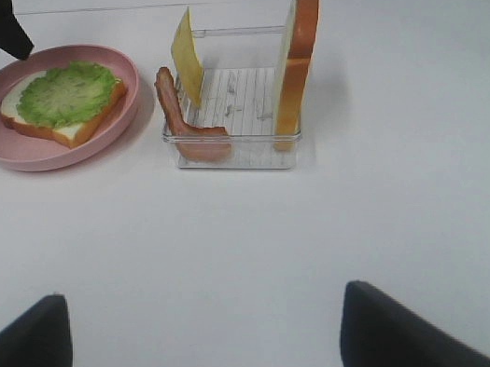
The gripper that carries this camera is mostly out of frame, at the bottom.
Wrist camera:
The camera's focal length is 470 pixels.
The axial distance from the jaws to the bread slice @ <73, 135> is 40.2 cm.
The side of the gripper that the bread slice @ <73, 135> is on is the left.
